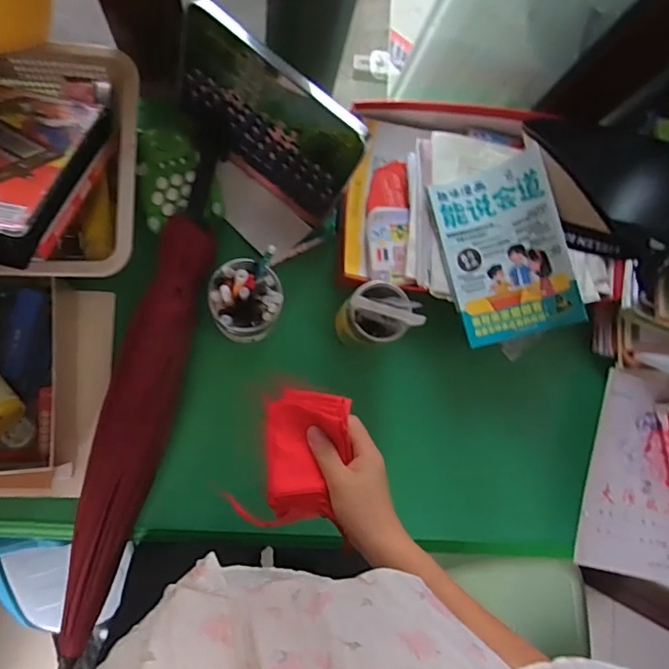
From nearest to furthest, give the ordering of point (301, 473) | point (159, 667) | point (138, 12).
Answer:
point (159, 667), point (301, 473), point (138, 12)

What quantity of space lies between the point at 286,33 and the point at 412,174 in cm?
23.0

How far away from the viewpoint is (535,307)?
2.033 ft

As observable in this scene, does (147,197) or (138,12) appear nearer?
(138,12)

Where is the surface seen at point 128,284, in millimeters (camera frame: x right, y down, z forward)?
(-267, -64, 645)

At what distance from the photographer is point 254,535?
65.7 centimetres

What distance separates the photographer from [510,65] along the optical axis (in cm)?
80.0

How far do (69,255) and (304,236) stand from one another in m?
0.295

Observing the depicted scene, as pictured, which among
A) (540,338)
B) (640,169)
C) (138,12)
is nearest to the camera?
(138,12)

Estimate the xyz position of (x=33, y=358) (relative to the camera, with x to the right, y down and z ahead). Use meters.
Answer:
(-0.365, 0.029, 0.595)

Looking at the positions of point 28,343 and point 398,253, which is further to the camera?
point 398,253

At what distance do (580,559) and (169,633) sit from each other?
2.027 feet

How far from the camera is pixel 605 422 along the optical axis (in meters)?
0.697

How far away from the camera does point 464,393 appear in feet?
2.414

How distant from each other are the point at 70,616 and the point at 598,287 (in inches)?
30.60

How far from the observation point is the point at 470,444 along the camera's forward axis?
72.4cm

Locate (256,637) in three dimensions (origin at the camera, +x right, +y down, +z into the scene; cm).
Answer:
(-4.3, 16.5, 27.0)

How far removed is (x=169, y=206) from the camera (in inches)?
25.39

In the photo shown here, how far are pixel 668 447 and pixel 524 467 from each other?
18.5cm

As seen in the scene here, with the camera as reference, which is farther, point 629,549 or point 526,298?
point 629,549

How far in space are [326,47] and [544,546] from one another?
715 millimetres

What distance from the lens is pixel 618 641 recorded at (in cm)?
93.7

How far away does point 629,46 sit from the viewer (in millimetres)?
584
